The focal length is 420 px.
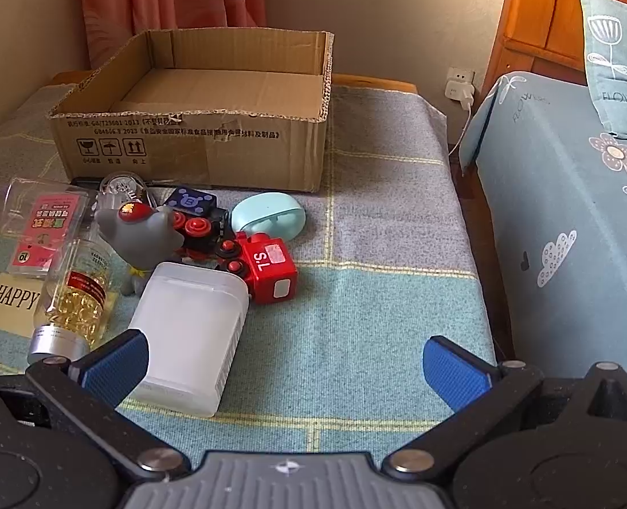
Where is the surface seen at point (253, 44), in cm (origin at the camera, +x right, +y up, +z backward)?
(-7.5, 27.1, -50.0)

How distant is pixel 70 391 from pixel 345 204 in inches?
12.61

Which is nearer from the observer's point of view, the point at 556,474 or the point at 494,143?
the point at 556,474

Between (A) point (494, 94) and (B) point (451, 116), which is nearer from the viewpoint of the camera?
(A) point (494, 94)

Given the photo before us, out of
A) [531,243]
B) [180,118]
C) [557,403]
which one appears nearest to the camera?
[557,403]

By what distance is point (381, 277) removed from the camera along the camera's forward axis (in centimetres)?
32.3

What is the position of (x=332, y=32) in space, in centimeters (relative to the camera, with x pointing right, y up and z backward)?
(6.2, 64.1, -112.0)

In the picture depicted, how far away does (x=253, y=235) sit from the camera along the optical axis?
31.1cm

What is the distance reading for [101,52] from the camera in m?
0.62

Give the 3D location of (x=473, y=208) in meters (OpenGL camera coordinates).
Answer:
(0.455, 0.128, -1.154)

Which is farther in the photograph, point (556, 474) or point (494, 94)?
point (494, 94)

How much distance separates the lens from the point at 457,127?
1.31 m

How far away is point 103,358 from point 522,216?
2.928ft

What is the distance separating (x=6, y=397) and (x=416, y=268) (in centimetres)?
30.1

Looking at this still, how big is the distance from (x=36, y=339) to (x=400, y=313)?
245mm

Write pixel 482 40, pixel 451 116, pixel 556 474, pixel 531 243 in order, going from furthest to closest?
pixel 451 116, pixel 482 40, pixel 531 243, pixel 556 474

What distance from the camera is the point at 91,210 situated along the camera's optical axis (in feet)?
1.10

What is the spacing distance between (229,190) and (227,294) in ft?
0.49

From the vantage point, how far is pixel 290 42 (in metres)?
0.50

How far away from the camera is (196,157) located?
347 mm

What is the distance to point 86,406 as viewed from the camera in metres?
0.07

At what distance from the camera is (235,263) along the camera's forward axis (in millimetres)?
281

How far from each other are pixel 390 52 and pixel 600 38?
625 mm
